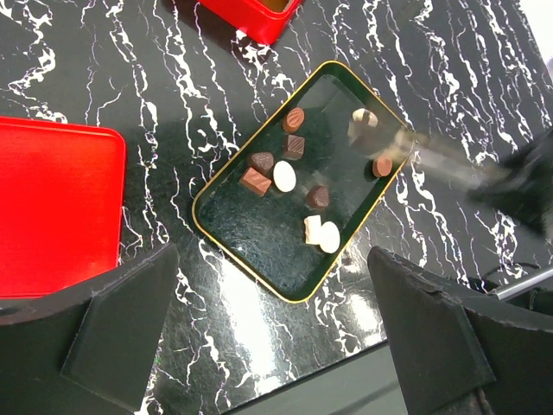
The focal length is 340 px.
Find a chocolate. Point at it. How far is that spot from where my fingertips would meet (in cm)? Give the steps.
Where the fingertips would meet: at (273, 254), depth: about 14.9 cm
Chocolate: at (254, 181), depth: about 41.5 cm
Ahead = object depth - fingertip depth = 41.5 - 14.9 = 26.6 cm
Right of the fingertips: about -2.7 cm
Down from the fingertips: about -5.6 cm
Total distance = sqrt(ahead^2 + right^2 + down^2) = sqrt(26.6^2 + (-2.7)^2 + (-5.6)^2) = 27.3 cm
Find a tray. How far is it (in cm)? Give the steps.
Position in the image: (257, 229)
Edges: (256, 133), (359, 226)
Span in pixels = sqrt((359 - 256)^2 + (226 - 133)^2) = 139 px
Physical span: about 18.3 cm
Distance = focal length * physical span / span in pixels = 340 * 18.3 / 139 = 44.8 cm
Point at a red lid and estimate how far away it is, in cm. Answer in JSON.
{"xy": [62, 170], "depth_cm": 36.8}
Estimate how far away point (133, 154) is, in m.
0.396
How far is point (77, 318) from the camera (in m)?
0.071
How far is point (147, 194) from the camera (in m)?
0.392
